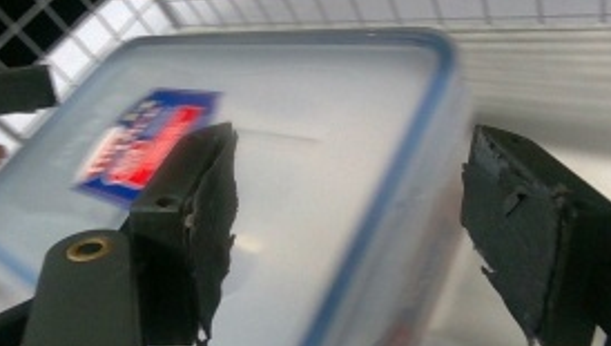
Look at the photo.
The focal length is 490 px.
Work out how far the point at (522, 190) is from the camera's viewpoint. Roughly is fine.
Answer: The depth is 3 inches.
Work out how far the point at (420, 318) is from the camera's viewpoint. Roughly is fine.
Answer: The depth is 7 inches.
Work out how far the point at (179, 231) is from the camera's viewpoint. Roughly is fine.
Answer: The depth is 3 inches.
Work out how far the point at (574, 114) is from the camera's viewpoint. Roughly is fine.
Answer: The depth is 7 inches.
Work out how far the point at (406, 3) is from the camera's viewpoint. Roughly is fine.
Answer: The depth is 11 inches.
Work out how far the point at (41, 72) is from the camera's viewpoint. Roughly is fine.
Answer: The depth is 10 inches.
